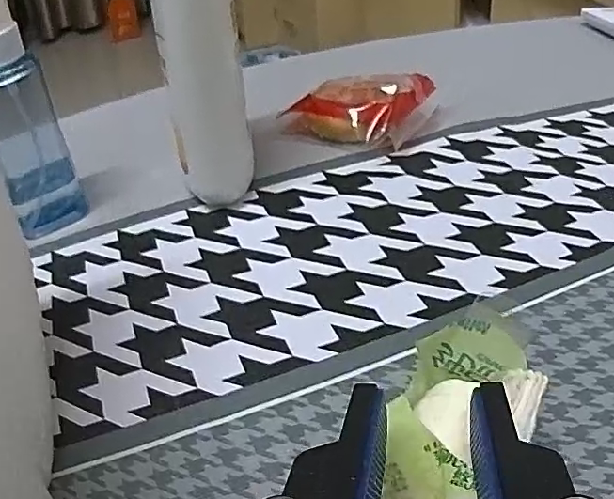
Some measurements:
depth diff the red snack packet at column 362, row 108 - the spot at pixel column 204, row 365 - 100 millimetres
the tall white pump bottle at column 195, row 18 distance from lens - 224 millimetres
the blue spray bottle at column 23, row 124 depth (from camera) - 255 millimetres
the spot at pixel column 223, row 60 z-depth - 240 millimetres
the spot at pixel column 400, row 164 z distance from camera - 293 millimetres
camera-nearest of the spot at pixel column 157, row 84 and the spot at pixel column 95, row 58 - The spot at pixel column 157, row 84
